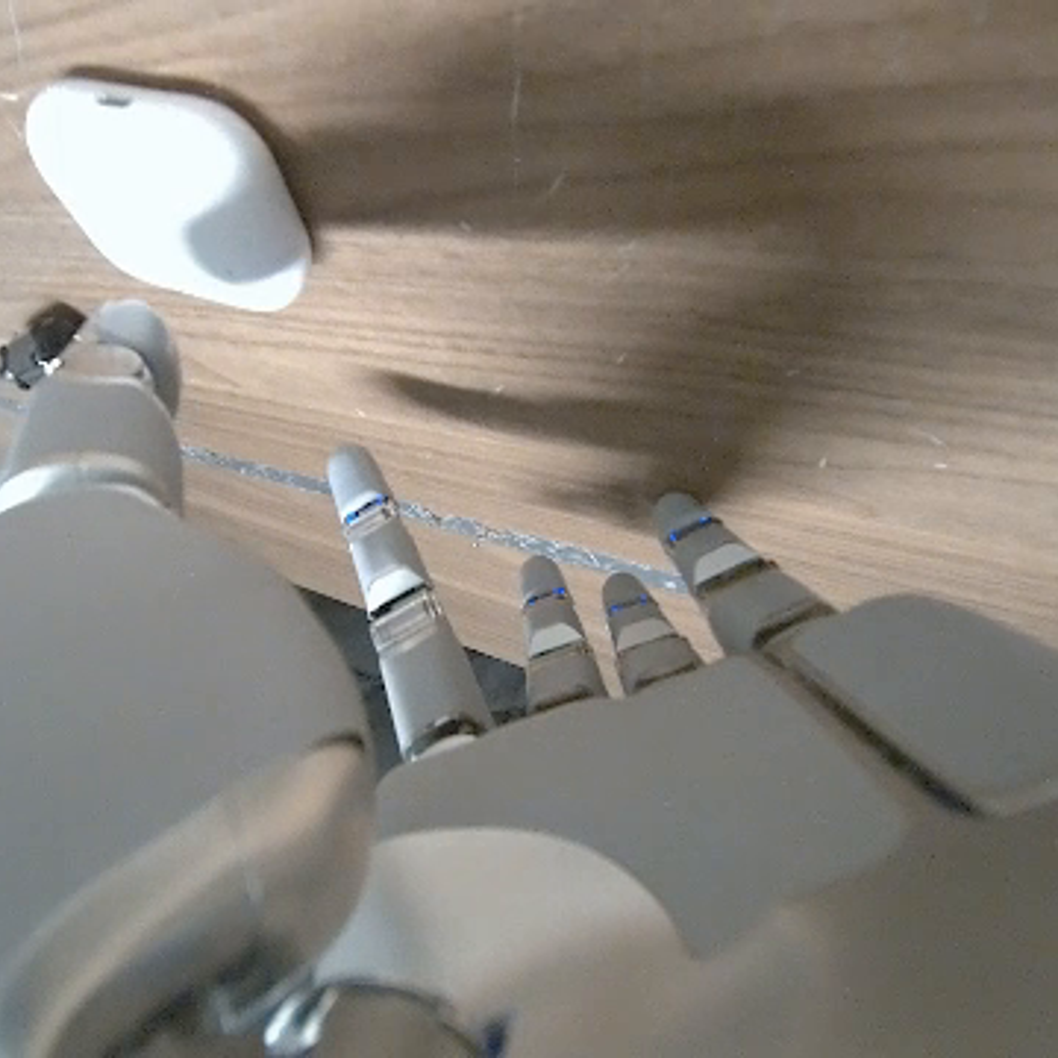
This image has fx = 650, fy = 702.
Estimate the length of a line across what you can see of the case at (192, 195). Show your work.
True size: about 6.9 cm
Edges: (30, 155), (304, 224)
Apparent size = sqrt((304 - 30)^2 + (224 - 155)^2) = 283 px
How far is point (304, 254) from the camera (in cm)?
15.8
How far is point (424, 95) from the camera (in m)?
0.11
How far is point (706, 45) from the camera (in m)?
0.09
